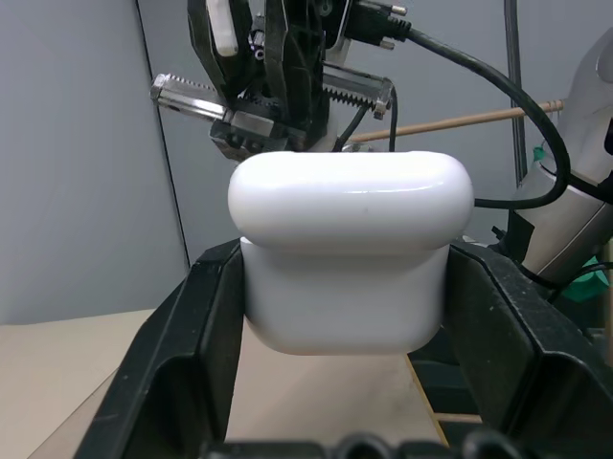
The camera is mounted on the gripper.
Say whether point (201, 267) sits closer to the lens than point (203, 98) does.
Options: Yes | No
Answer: Yes
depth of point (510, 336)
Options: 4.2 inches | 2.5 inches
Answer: 2.5 inches
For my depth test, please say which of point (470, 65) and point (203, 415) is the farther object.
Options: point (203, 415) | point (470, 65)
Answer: point (470, 65)
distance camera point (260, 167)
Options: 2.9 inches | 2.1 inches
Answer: 2.9 inches
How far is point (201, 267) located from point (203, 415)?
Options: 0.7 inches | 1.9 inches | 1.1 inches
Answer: 1.1 inches
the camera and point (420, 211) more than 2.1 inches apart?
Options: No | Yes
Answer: Yes
